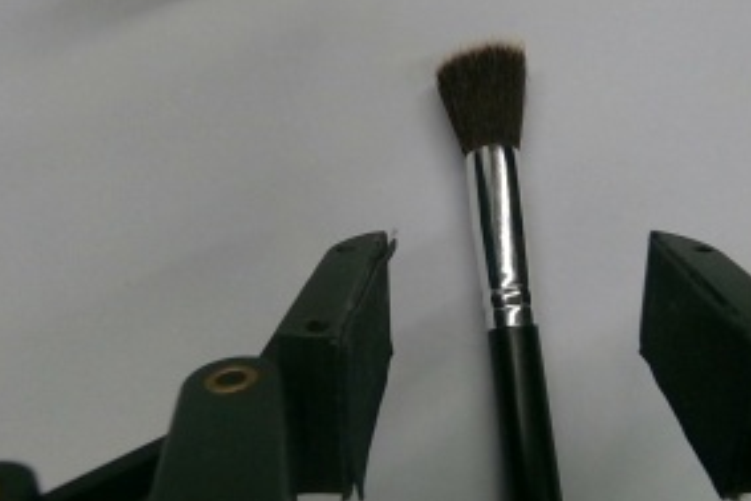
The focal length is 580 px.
Would swinging the camera left bring the chrome ferrule closer to the middle of the image?
(A) yes (B) no
B
In a per-half count of items, which half's total, left or right, does the chrome ferrule add to?
(A) left (B) right
B
